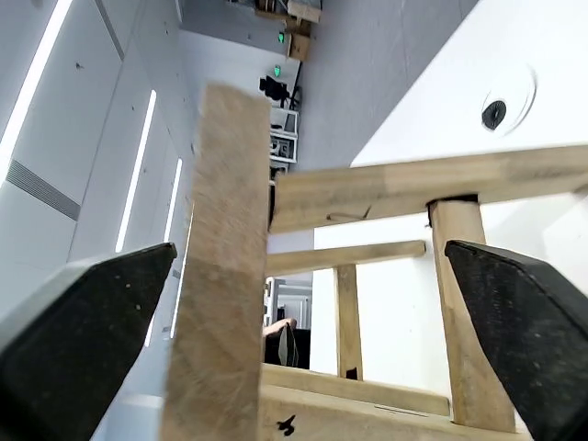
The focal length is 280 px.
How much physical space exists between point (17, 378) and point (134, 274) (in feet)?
0.106

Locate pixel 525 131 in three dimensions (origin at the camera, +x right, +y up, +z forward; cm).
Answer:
(18.8, 8.7, 23.5)

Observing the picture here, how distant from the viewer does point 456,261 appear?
0.301 ft

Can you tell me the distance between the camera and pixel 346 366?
271 millimetres

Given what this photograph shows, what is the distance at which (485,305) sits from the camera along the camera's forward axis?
0.077 metres

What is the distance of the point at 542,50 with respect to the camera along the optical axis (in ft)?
0.736

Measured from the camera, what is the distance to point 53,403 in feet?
0.182

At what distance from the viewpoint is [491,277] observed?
0.245ft

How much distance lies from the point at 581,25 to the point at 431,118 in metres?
0.172

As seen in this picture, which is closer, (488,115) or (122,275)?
(122,275)

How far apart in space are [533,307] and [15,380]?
102mm

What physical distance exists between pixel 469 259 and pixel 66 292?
0.103 metres

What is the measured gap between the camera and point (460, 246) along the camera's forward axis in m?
0.088

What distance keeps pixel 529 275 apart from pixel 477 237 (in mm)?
85

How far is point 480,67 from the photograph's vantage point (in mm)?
291

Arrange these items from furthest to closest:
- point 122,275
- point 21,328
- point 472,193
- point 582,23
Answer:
point 582,23, point 472,193, point 122,275, point 21,328

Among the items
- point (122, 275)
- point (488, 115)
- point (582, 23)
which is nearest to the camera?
point (122, 275)

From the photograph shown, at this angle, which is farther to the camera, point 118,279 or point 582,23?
point 582,23

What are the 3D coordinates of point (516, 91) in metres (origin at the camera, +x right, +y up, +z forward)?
(0.190, 0.127, 0.246)

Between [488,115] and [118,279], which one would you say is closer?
[118,279]

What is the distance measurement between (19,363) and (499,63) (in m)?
0.374

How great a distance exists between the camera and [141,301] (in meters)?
0.079

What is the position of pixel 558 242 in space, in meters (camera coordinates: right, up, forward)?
(0.180, -0.005, 0.196)
